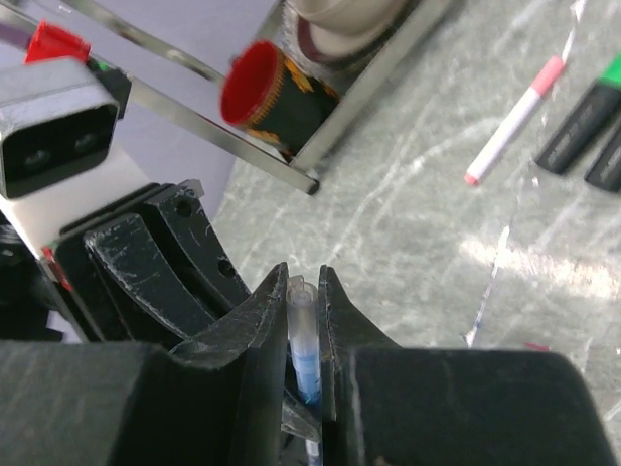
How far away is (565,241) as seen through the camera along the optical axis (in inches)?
11.33

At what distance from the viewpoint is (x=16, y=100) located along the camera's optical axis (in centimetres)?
12.4

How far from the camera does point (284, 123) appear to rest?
45.0cm

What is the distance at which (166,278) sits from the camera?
0.537ft

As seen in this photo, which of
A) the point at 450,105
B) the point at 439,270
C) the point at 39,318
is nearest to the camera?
the point at 39,318

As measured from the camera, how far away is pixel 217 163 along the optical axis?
720 mm

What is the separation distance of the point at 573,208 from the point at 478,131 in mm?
116

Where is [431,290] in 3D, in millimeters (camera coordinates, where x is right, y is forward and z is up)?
(109, 357, -52)

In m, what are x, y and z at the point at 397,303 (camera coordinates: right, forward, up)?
(0.083, 0.379, -0.068)

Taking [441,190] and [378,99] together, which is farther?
[378,99]

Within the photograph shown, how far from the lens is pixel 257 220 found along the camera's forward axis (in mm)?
601

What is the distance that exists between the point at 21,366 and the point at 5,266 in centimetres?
21.5

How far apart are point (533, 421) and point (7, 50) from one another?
2.242ft

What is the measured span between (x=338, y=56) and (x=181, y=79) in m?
0.304

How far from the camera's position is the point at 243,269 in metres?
0.593

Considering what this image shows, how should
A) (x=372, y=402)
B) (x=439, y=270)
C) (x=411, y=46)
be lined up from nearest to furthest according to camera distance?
(x=372, y=402) < (x=439, y=270) < (x=411, y=46)

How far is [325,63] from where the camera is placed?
0.495 m

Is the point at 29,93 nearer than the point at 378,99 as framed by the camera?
Yes

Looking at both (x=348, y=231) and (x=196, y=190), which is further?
(x=348, y=231)

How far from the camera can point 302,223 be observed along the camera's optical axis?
520 millimetres

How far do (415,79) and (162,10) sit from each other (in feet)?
1.407

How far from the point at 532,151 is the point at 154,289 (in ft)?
1.023

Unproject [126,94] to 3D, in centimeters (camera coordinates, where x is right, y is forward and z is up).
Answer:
(-7.6, 16.3, 5.7)
